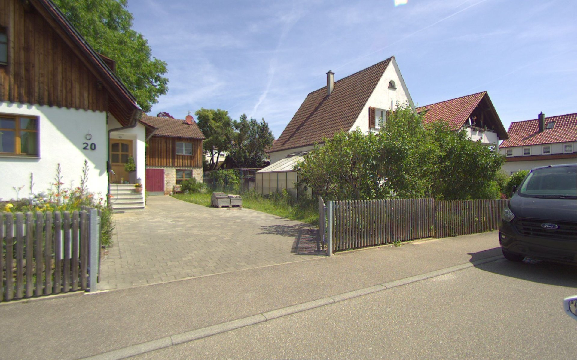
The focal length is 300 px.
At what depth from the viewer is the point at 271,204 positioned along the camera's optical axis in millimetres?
14663

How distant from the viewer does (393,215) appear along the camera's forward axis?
7364mm

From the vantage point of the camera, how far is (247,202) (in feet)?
48.6

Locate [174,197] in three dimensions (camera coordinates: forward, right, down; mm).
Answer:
(19993, -7841, 1027)

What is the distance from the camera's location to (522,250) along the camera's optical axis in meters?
5.23

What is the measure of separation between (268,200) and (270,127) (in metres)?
13.1

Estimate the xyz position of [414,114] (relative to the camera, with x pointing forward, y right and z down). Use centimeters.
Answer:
(1018, 426, -224)

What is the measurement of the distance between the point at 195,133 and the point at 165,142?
8.61 feet

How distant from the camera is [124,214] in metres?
10.9

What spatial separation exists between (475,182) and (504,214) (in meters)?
4.98

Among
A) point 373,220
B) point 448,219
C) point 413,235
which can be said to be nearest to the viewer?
point 373,220

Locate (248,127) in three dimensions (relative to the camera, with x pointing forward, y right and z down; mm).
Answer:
(25311, -3611, -4494)

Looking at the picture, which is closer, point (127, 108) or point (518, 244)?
point (518, 244)

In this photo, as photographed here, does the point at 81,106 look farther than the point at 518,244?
Yes

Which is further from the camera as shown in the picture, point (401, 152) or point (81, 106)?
point (81, 106)

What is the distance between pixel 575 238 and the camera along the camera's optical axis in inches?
187

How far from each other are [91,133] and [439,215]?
11628mm

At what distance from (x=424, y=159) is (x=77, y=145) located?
1164 cm

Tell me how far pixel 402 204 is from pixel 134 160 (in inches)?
469

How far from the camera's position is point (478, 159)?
9.74 meters

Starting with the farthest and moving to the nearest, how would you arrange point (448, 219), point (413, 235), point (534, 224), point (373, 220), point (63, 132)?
point (63, 132)
point (448, 219)
point (413, 235)
point (373, 220)
point (534, 224)

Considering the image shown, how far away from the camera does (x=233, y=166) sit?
26263 mm

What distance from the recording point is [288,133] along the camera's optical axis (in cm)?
2328
